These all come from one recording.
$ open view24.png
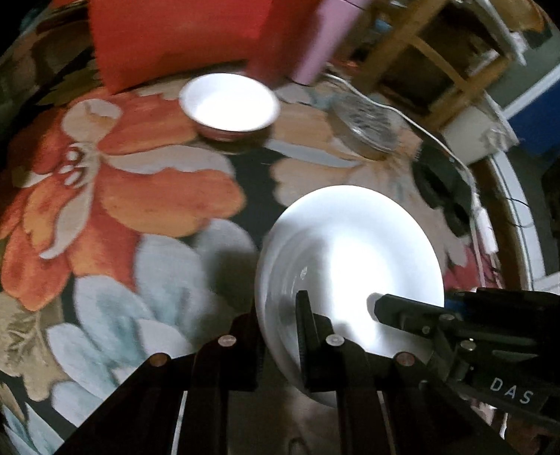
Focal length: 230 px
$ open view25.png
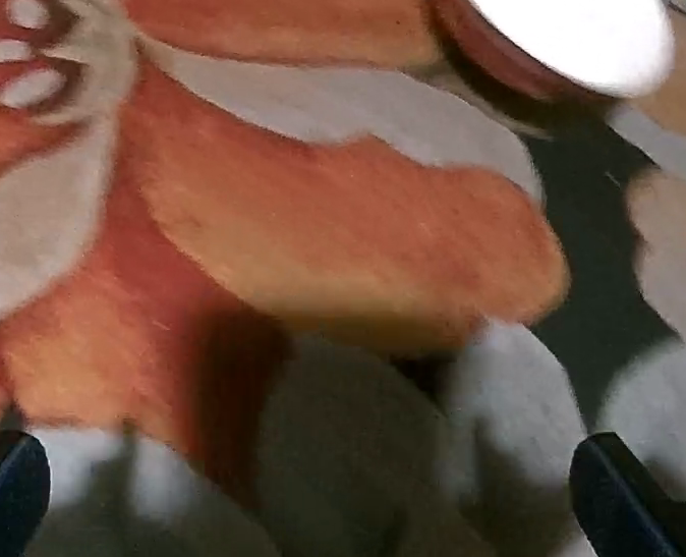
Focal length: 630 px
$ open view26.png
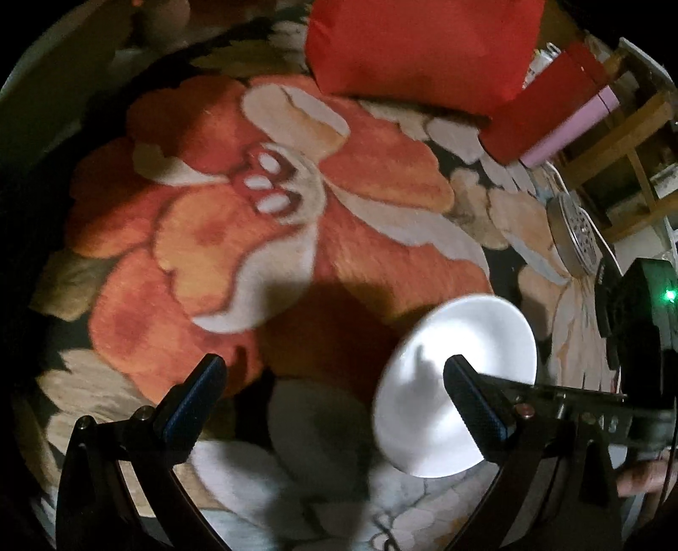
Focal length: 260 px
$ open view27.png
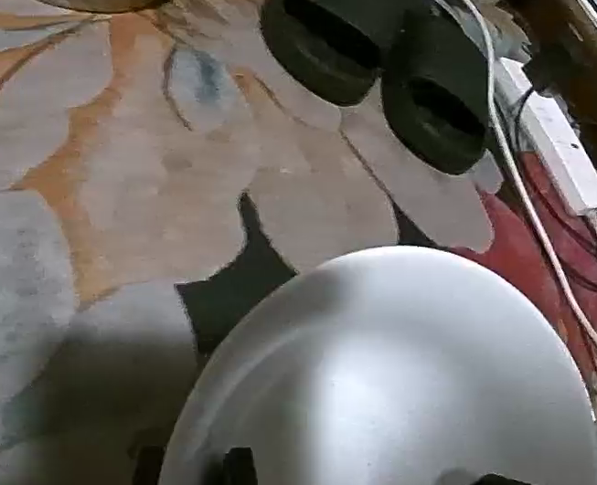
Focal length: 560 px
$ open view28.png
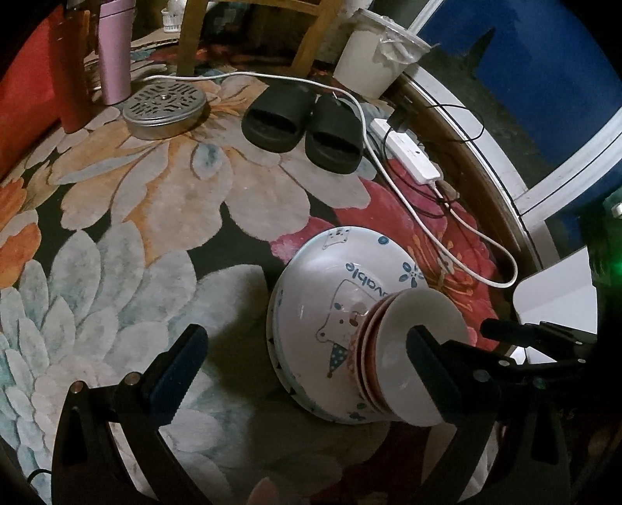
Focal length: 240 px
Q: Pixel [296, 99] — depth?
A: 0.321 meters
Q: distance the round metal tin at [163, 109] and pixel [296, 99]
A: 0.207 meters
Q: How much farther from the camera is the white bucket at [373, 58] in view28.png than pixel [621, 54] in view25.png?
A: 0.211 meters
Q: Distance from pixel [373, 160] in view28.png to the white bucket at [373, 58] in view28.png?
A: 0.335 meters
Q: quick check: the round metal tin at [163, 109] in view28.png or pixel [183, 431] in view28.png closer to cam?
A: Pixel [183, 431] in view28.png
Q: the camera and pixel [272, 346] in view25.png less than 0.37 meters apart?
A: Yes
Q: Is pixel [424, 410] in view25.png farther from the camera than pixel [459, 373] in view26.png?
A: Yes
